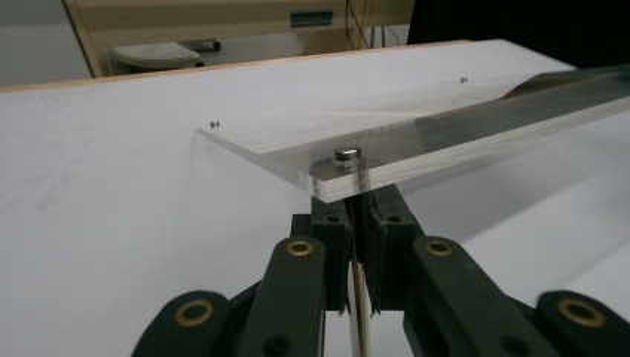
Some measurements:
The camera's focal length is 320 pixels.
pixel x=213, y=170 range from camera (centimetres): 25
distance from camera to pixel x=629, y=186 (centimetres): 27
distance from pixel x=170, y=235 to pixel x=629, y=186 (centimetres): 36
